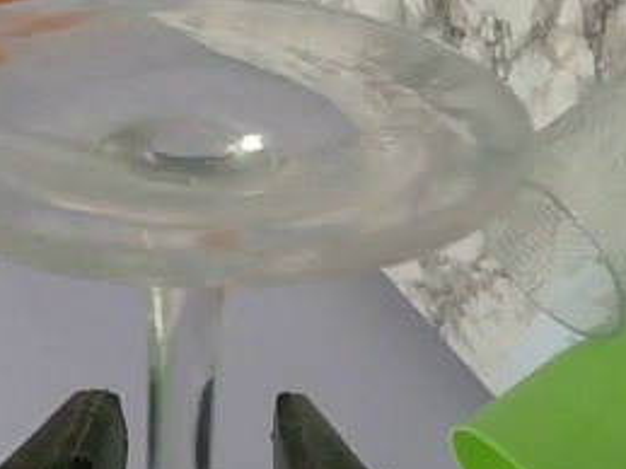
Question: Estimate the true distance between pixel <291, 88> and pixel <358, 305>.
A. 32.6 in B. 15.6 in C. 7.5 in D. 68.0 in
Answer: A.

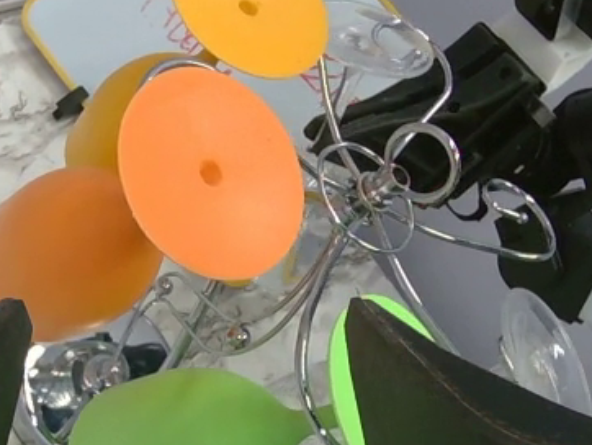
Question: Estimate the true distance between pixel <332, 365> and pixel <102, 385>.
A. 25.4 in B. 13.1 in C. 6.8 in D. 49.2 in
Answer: B.

